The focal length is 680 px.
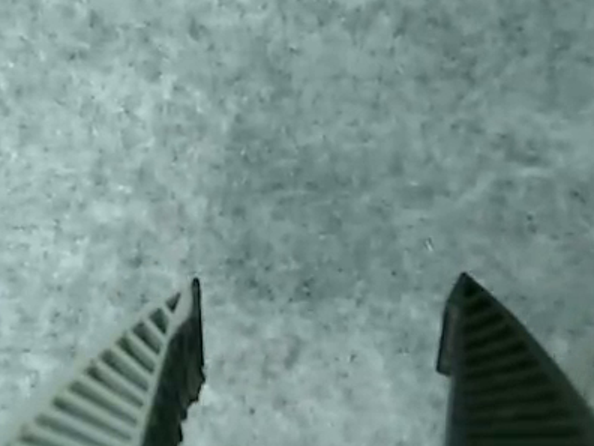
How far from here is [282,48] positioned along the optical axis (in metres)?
0.127

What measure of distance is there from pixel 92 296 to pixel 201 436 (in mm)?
39

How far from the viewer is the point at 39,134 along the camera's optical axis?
0.127m

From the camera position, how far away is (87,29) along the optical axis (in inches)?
4.84

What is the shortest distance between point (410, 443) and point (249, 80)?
0.086m

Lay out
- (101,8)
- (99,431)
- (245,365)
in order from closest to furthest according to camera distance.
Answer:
(99,431)
(101,8)
(245,365)

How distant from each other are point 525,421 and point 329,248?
0.058m

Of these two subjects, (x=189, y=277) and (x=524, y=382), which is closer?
(x=524, y=382)

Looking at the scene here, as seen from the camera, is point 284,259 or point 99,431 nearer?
point 99,431

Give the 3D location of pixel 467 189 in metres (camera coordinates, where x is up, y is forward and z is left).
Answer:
(0.007, 0.138, -0.034)

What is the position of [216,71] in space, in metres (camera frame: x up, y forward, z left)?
(0.029, 0.127, 0.015)

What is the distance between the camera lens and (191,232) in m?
0.135

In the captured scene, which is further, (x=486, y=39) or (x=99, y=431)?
(x=486, y=39)

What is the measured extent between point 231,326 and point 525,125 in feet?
0.237

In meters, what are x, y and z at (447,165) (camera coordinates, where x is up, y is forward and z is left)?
(0.011, 0.136, -0.030)

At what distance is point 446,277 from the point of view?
0.142m

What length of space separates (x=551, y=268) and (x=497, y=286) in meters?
0.012

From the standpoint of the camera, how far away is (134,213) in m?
0.133

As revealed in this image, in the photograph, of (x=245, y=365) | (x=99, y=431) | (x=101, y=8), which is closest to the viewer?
(x=99, y=431)

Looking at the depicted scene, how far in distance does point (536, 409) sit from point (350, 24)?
75 mm

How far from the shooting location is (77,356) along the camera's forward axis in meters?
0.140

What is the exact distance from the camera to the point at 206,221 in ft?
0.442

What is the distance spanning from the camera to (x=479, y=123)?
13.5 cm
